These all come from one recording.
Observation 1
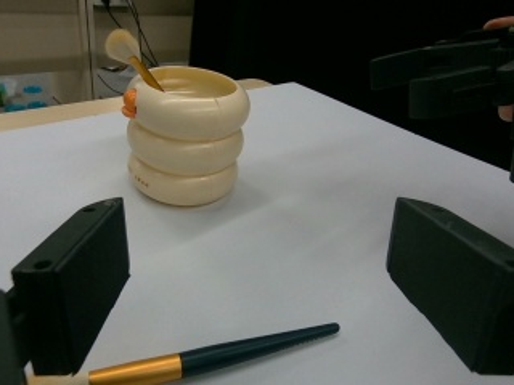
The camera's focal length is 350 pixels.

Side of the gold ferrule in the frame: left.
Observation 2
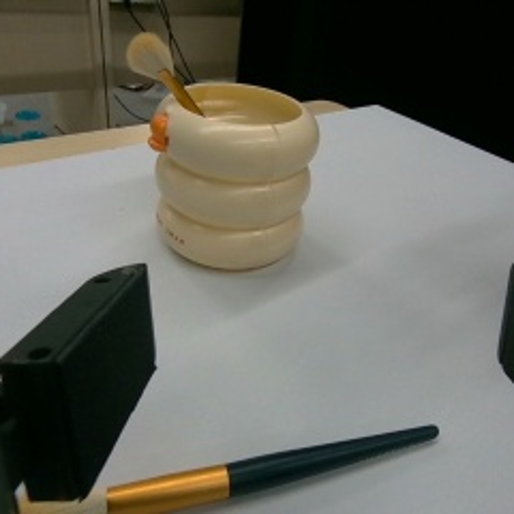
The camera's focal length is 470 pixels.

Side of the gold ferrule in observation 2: left.
